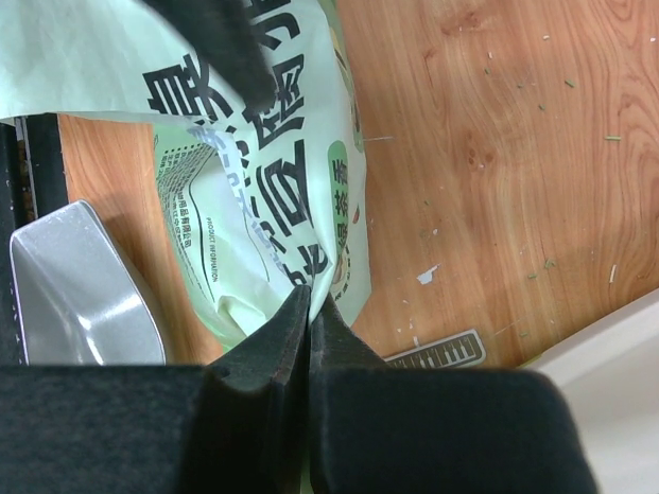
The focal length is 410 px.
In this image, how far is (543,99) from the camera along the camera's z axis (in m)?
0.260

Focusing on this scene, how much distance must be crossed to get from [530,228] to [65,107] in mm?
246

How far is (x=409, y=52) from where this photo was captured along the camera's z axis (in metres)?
0.269

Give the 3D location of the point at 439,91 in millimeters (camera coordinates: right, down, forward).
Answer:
(72, -101, 266)

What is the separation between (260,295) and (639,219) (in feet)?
0.787

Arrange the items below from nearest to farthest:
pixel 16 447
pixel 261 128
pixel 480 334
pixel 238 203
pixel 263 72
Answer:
1. pixel 16 447
2. pixel 263 72
3. pixel 261 128
4. pixel 238 203
5. pixel 480 334

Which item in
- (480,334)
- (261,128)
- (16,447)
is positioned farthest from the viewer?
(480,334)

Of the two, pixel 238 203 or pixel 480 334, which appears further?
pixel 480 334

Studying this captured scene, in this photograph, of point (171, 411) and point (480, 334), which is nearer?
point (171, 411)

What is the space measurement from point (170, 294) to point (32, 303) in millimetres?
79

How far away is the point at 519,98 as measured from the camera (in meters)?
0.262

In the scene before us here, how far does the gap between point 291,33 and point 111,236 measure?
182 mm

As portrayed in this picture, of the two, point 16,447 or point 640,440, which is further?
point 640,440

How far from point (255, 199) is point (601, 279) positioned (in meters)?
0.224

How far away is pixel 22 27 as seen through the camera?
0.383 ft

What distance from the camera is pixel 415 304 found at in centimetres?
25.8

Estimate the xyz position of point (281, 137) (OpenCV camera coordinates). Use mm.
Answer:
(-15, -34, 127)

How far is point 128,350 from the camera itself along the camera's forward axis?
262mm

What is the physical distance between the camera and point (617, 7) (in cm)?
26.1

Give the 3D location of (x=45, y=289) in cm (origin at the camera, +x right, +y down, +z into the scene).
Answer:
(-17.6, 2.7, 25.4)

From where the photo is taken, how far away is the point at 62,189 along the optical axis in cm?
28.6

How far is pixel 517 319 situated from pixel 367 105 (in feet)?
0.541

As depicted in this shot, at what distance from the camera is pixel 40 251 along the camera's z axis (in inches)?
9.92
